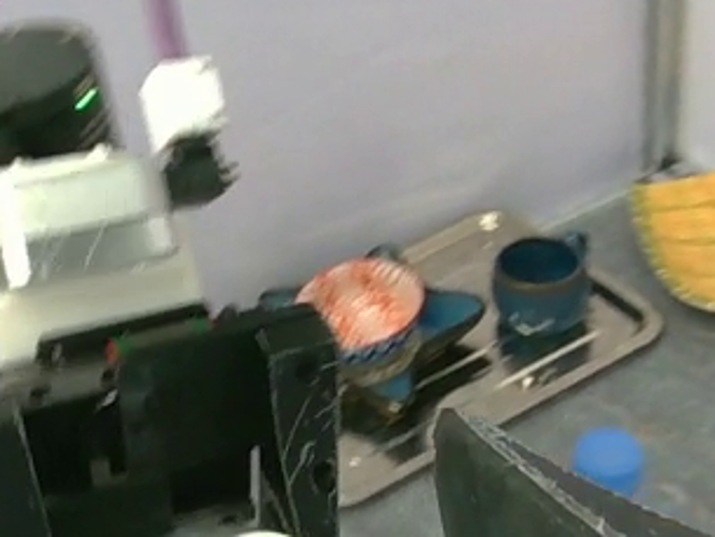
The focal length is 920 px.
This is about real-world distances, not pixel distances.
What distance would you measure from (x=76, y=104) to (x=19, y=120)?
0.018m

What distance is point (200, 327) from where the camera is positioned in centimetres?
25.2

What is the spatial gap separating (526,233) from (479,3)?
9.15 inches

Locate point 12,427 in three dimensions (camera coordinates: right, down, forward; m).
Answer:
(-0.086, 0.040, 0.219)

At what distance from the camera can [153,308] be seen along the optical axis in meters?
0.250

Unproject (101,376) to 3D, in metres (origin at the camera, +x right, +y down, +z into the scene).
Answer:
(-0.071, 0.030, 0.246)

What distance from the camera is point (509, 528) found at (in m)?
0.118

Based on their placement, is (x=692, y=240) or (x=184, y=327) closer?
(x=184, y=327)

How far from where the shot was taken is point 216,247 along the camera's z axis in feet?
2.941

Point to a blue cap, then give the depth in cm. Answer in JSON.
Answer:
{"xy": [605, 456], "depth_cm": 47.6}

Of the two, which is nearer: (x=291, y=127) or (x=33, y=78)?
(x=33, y=78)

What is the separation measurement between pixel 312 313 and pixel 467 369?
604mm

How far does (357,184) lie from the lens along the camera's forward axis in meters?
0.932

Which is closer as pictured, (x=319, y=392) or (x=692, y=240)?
(x=319, y=392)

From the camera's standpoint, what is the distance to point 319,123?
0.878m

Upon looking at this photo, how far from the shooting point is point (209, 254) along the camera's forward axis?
896 millimetres

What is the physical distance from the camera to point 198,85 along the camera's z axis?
0.731 ft
